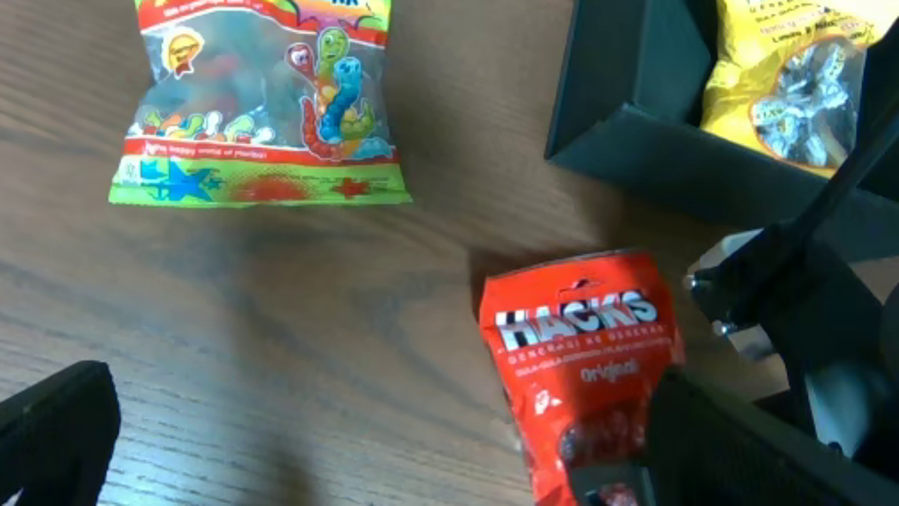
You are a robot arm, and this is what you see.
- the Haribo packet near (805, 9) L-R distance from jaws: Right: 26.0 cm.
- forward reach from the jaw tips to the Haribo packet near (805, 9): 29.0 cm.
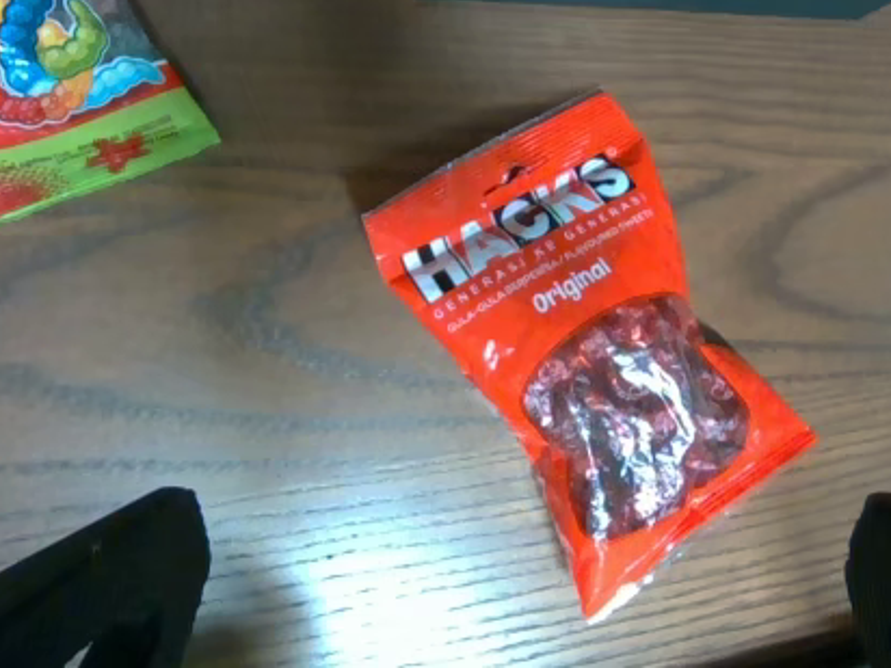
- forward reach from the jaw tips to the packet near (524, 245): 15.3 cm.
